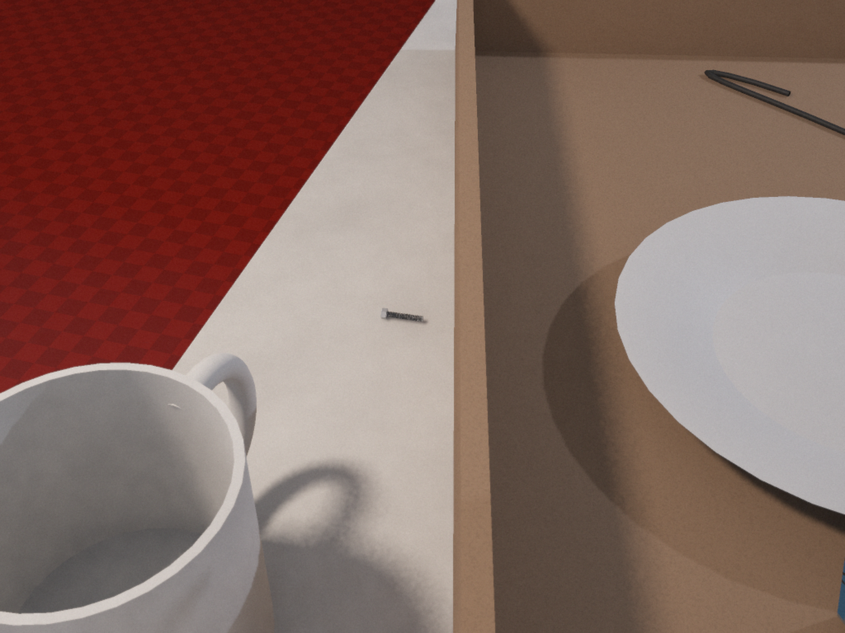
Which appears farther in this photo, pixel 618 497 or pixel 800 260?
pixel 800 260

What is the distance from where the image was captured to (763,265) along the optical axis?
453 millimetres

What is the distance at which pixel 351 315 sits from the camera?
435 millimetres

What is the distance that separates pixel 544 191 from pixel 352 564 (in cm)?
26.4

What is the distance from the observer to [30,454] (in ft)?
0.950

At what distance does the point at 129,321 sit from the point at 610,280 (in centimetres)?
118.9

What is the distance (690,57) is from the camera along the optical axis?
653mm

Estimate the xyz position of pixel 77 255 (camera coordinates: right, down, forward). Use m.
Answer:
(-0.621, -0.111, 1.629)

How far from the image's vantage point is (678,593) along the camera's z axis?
1.040 ft

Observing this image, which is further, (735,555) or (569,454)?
(569,454)

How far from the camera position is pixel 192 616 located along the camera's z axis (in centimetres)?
24.1

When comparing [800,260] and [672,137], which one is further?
[672,137]

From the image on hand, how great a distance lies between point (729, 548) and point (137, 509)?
0.708 feet

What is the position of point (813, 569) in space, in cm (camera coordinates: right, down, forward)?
(14.0, 9.1, 32.5)

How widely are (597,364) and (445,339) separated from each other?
0.232ft

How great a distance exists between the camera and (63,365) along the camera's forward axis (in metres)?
1.410

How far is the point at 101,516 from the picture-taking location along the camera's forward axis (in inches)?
12.74
